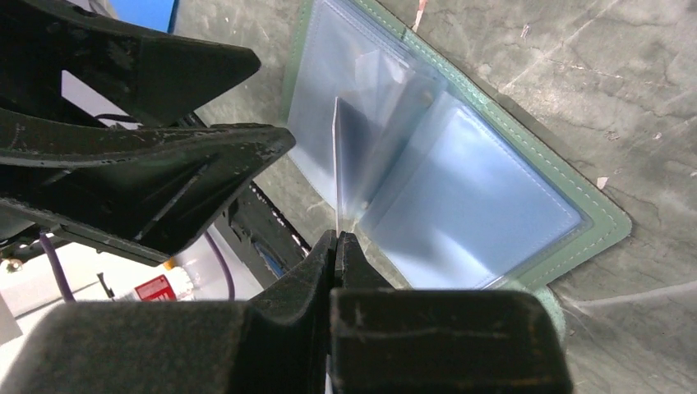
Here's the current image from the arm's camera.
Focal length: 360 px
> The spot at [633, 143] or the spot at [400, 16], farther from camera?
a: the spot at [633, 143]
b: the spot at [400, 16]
b
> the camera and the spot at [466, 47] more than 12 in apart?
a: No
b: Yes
a
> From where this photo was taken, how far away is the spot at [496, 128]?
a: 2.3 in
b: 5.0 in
b
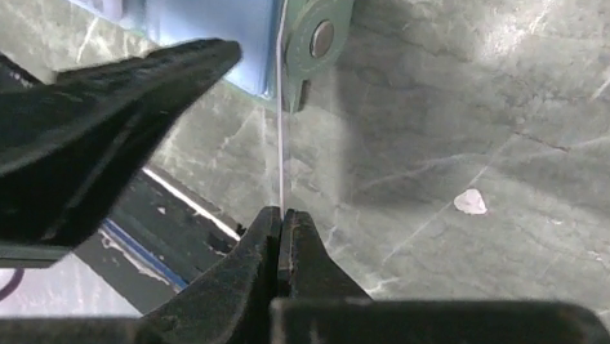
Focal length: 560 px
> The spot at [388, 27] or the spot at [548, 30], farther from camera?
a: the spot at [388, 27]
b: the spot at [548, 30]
a
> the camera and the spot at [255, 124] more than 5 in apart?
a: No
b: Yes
b
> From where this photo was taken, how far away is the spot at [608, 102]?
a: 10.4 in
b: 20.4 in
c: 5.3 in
c
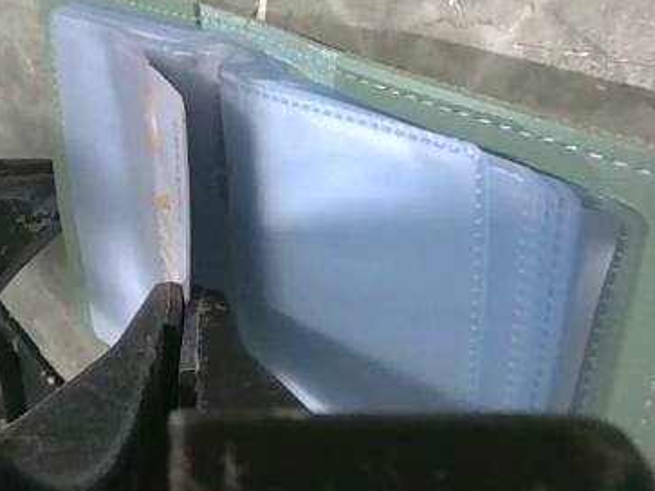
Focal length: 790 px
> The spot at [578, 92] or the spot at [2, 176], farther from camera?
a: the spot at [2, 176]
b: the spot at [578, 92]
a
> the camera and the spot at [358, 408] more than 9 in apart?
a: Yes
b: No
b
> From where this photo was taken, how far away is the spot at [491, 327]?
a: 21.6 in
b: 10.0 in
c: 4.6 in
c
